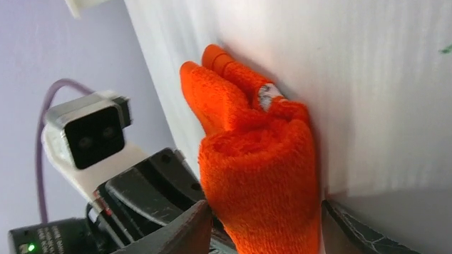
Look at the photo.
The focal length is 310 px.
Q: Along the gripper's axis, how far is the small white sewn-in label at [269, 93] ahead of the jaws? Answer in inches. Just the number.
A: 1.5
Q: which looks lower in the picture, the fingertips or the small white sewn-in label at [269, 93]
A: the fingertips
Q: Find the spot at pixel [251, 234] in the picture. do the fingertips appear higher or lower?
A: higher
